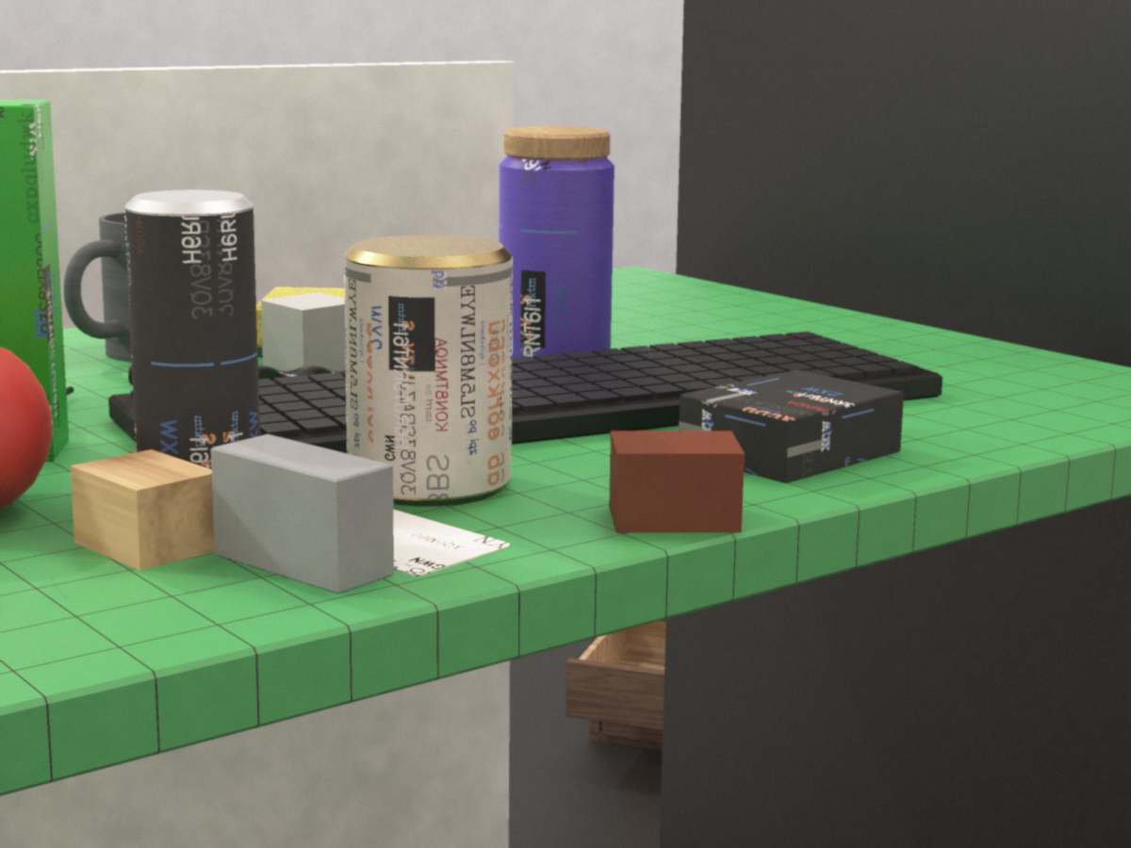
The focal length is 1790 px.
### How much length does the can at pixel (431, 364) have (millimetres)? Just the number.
121

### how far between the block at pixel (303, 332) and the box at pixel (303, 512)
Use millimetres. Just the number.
358

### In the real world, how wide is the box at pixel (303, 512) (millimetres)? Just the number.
52

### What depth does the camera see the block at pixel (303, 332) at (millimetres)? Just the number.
1015

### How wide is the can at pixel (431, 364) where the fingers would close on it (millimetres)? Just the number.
72

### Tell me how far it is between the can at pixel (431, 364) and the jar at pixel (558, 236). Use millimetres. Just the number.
285

